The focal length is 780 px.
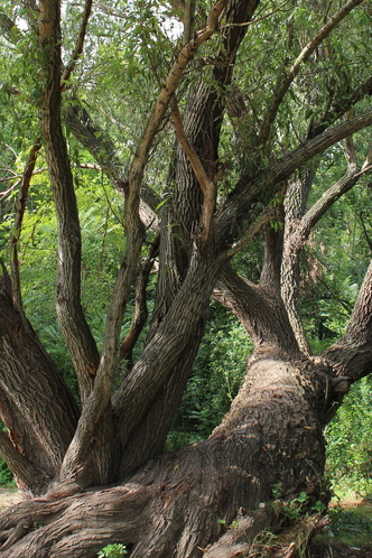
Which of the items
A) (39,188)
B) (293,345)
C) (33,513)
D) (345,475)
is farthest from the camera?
(345,475)

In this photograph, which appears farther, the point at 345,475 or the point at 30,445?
the point at 345,475

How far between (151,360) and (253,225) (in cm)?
112

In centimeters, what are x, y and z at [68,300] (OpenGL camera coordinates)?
(-74, -13, -500)

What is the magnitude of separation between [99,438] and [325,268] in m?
5.91

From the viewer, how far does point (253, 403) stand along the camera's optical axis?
605 centimetres

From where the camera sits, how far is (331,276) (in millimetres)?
11171

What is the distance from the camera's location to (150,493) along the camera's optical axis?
197 inches

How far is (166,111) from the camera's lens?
4.33 m

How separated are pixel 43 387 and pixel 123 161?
5.63ft

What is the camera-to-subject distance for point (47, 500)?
16.2ft

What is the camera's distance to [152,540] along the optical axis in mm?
4829

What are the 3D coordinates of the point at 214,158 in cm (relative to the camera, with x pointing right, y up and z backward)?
(20, 83, -529)

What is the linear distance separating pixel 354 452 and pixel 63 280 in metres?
5.44

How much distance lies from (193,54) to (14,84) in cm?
102

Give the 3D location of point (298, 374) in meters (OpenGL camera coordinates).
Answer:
(0.94, -0.79, -6.61)

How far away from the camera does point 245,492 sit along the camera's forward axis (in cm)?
510

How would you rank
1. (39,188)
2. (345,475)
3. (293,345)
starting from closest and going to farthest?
1. (39,188)
2. (293,345)
3. (345,475)

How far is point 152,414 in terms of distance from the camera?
5487 millimetres

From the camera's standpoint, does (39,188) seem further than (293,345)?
No

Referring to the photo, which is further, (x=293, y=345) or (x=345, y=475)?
(x=345, y=475)

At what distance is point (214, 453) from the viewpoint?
5.30 m

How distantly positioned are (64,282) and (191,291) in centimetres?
84
